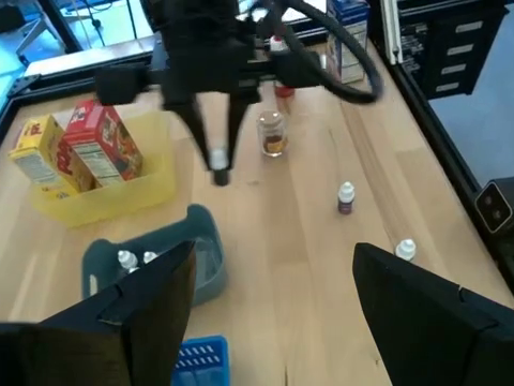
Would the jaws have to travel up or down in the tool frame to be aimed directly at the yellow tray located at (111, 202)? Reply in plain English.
In the end effector's frame, pointing straight at the yellow tray located at (111, 202) requires the gripper to move down.
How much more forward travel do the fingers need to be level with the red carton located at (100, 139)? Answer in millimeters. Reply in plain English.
The forward offset of the red carton located at (100, 139) from the gripper's fingertips along the tool axis is 329 millimeters.
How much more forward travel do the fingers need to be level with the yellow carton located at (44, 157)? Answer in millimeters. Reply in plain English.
The forward offset of the yellow carton located at (44, 157) from the gripper's fingertips along the tool axis is 320 millimeters.
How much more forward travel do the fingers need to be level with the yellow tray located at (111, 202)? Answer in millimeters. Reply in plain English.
The forward offset of the yellow tray located at (111, 202) from the gripper's fingertips along the tool axis is 333 millimeters.
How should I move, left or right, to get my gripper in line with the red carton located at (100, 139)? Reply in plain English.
To grasp the red carton located at (100, 139), the jaws have to slide left.
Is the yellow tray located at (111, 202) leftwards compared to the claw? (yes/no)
Yes
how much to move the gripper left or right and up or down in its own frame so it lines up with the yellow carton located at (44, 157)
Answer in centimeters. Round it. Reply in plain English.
Aligning the claw with the yellow carton located at (44, 157) in the gripper's frame takes 26 centimeters to the left and 4 centimeters down.
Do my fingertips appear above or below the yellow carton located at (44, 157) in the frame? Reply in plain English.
The fingertips appear below the yellow carton located at (44, 157) in the frame.
